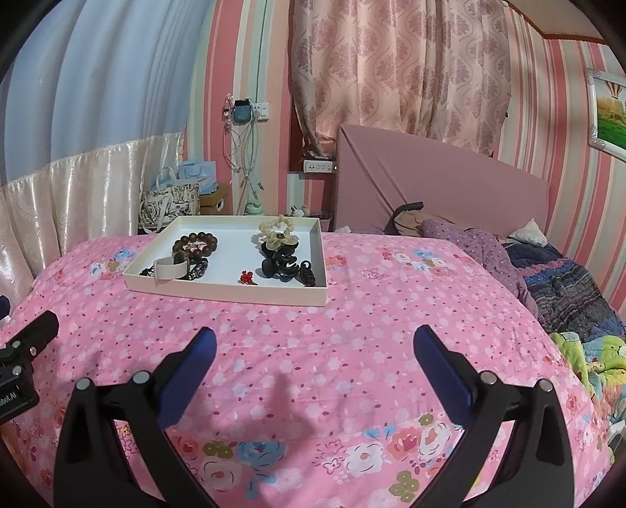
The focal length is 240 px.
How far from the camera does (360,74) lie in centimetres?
93.3

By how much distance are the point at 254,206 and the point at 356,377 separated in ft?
3.465

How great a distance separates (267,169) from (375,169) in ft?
1.785

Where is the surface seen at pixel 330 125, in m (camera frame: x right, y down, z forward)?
(0.086, -0.663, 1.091)

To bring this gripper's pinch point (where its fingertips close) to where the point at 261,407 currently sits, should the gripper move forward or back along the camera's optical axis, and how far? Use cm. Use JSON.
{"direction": "forward", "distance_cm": 6.6}

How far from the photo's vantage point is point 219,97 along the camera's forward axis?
938 mm

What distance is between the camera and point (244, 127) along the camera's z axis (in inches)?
40.79

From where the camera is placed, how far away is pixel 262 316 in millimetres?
310

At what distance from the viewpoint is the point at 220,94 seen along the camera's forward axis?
3.054ft

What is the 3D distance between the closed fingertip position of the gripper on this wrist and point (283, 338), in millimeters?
168

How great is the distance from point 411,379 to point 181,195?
2.903 ft

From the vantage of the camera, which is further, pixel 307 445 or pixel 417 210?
pixel 417 210

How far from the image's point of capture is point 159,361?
22.1 centimetres

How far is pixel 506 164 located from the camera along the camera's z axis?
1211mm

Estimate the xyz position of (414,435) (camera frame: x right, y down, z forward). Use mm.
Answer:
(96, 170, 167)

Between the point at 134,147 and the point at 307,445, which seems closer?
the point at 307,445

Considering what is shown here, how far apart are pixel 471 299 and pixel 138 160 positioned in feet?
3.029

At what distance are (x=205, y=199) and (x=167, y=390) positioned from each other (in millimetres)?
994

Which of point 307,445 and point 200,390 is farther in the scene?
point 200,390

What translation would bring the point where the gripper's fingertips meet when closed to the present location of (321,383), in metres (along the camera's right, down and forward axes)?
(0.007, 0.096, 0.097)

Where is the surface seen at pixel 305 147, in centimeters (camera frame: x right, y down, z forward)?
(-3.8, -55.0, 113.0)

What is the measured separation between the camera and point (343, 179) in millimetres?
1104

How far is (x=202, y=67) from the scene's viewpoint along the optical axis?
83.4 cm

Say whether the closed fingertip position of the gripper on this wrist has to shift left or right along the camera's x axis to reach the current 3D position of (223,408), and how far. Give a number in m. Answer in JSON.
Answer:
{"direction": "left", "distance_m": 0.088}

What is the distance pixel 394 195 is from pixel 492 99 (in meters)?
1.049

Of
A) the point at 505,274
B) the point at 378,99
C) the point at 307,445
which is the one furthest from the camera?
the point at 378,99

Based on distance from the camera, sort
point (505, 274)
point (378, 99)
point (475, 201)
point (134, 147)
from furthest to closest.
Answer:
point (475, 201)
point (378, 99)
point (505, 274)
point (134, 147)
